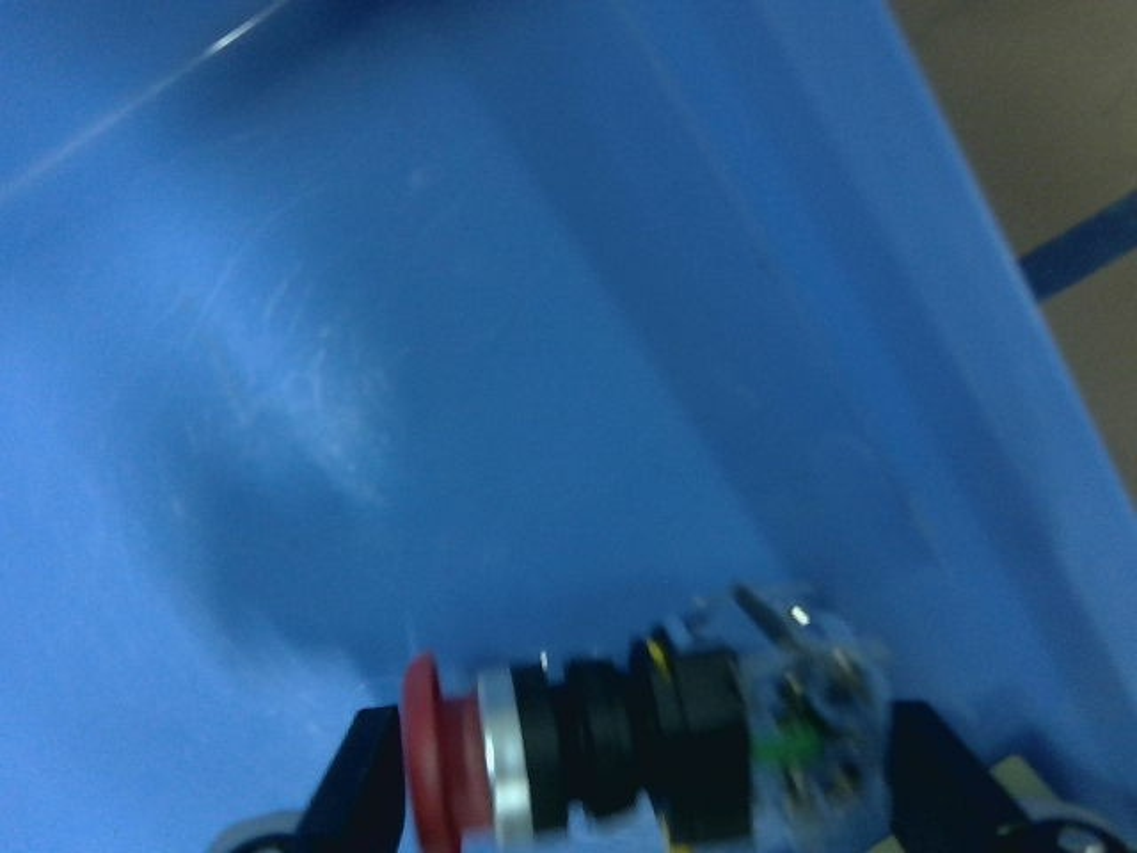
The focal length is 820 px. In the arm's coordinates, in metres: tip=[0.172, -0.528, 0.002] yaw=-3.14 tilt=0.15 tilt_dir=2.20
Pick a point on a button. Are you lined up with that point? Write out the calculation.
Button: pixel (642, 765)
Spot straight below the gripper: (637, 725)
Offset right in the picture ≈ -0.004 m
Offset up in the picture ≈ 0.011 m (measured parallel to the ground, though from here the point appears below the landing spot)
Picture right, in the arm's axes = (cos(yaw), sin(yaw)) = (cos(-3.14), sin(-3.14)) = (-1.000, -0.002)
Picture up, in the arm's axes = (-sin(yaw), cos(yaw)) = (0.002, -1.000)
Move = offset right * picture right + offset up * picture up = -0.004 * (-1.000, -0.002) + 0.011 * (0.002, -1.000) = (0.004, -0.011) m
New position = tip + move = (0.172, -0.528) + (0.004, -0.011) = (0.176, -0.539) m
Length of the move = sqrt(0.004^2 + (-0.011)^2) = 0.012 m
Lined up (within 0.02 m)? 0.012 < 0.02, so yes
